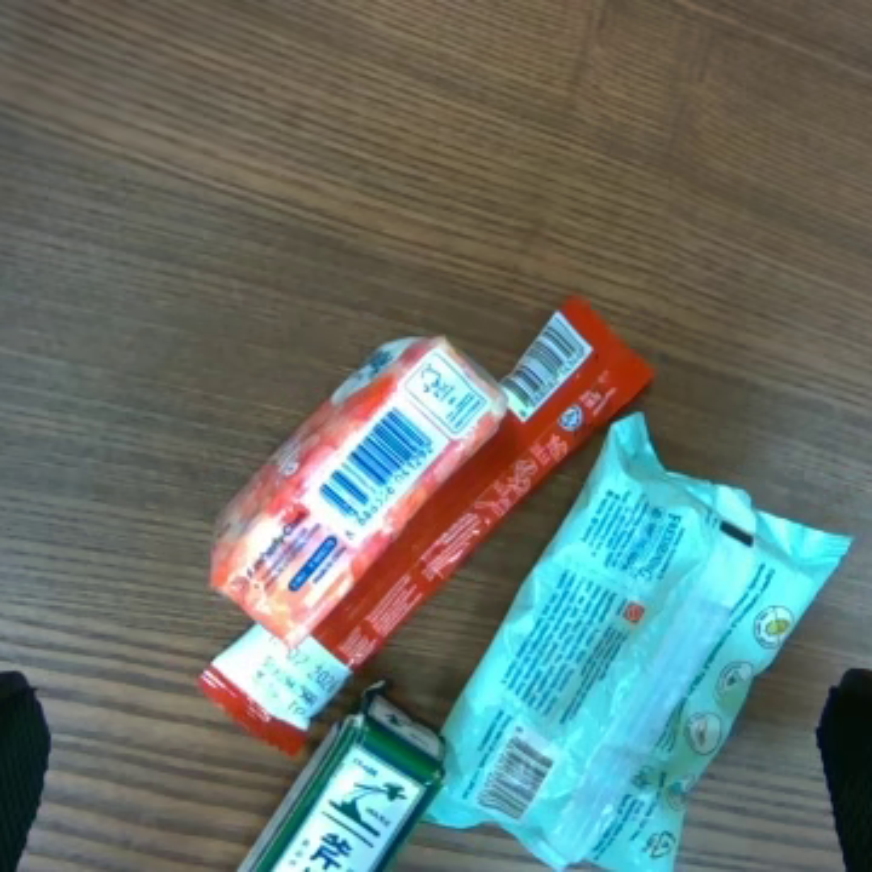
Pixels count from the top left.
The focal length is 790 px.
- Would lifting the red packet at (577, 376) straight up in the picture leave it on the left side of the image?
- no
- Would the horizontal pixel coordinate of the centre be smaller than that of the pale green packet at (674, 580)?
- yes
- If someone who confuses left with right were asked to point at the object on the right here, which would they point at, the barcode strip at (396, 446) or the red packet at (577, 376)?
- the barcode strip
